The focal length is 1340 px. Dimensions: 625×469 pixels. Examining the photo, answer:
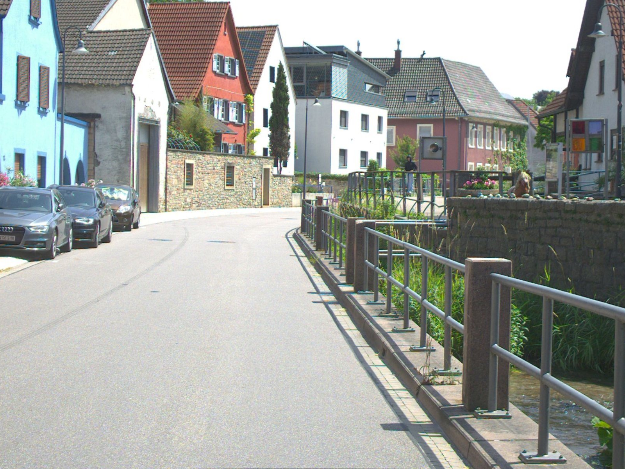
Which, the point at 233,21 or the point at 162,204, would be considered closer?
the point at 162,204

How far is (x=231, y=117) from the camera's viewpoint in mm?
76007

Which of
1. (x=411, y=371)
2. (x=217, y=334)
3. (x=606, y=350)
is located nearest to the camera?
(x=411, y=371)

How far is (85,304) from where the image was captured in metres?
18.5

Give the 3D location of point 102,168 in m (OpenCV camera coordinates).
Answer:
(-8.98, -2.79, 57.09)

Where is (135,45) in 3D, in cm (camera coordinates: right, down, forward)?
(-779, -826, 5885)

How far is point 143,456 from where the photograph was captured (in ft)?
27.2

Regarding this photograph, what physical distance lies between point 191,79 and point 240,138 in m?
5.59

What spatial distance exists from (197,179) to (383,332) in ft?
163

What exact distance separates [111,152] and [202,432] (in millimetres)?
48727

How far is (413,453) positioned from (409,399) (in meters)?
2.66

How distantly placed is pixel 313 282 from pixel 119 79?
1360 inches

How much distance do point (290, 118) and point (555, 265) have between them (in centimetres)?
6096

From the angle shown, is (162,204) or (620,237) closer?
(620,237)

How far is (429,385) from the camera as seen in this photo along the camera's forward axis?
447 inches

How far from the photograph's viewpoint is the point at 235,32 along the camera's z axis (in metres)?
76.4

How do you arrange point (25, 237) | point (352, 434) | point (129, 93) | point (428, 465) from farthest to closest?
point (129, 93), point (25, 237), point (352, 434), point (428, 465)

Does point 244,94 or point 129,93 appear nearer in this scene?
point 129,93

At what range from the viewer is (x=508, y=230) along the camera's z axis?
19959mm

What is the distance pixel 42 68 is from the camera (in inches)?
1728

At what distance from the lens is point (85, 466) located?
7.94 metres

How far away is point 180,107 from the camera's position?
6243cm

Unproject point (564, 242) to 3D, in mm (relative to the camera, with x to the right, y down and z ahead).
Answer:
(3502, 108, 18679)
